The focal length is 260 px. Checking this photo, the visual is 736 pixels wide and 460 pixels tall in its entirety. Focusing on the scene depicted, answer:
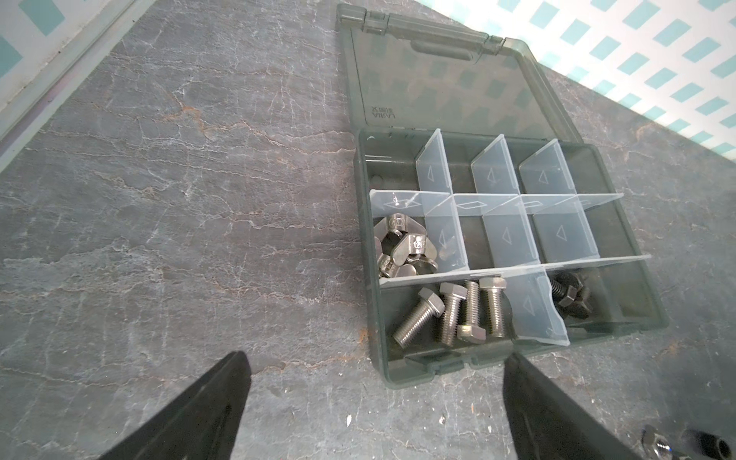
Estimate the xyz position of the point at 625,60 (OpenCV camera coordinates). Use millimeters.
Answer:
(427, -255, 433)

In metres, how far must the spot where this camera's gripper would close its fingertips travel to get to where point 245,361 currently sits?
0.050

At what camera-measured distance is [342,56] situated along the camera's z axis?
31.1cm

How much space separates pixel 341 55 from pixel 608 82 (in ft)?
1.622

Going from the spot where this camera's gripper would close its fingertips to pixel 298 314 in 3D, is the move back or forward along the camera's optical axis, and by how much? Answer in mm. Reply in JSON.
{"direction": "forward", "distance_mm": 121}

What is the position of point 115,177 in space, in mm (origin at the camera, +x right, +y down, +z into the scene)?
(-213, -34, 212)

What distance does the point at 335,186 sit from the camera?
260 mm

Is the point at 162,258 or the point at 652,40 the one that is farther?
the point at 652,40

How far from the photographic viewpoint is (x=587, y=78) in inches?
18.40

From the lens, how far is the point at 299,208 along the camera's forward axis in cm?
24.3

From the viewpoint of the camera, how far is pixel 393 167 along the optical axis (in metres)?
0.280

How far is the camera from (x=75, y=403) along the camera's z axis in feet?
0.542

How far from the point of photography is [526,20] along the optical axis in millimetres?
415

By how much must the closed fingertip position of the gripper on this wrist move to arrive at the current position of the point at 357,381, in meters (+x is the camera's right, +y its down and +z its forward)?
(-0.012, 0.071, 0.116)

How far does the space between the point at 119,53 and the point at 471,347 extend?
0.420 m

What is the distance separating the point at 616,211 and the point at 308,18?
0.426m

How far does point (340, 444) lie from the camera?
0.194 meters

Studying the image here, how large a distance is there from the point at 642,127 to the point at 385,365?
0.590 meters

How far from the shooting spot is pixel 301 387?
0.199 m

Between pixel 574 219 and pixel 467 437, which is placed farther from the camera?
pixel 574 219

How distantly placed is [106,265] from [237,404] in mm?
183

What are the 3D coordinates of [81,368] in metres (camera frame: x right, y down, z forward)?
(-0.194, 0.091, 0.171)

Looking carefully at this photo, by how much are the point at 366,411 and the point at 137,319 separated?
183 mm

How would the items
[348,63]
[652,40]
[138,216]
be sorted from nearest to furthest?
[138,216] → [348,63] → [652,40]

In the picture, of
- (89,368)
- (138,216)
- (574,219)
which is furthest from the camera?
(574,219)

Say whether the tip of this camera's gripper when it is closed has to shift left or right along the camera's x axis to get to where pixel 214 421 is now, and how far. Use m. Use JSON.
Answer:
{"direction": "left", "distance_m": 0.050}

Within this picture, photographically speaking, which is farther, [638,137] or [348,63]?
[638,137]
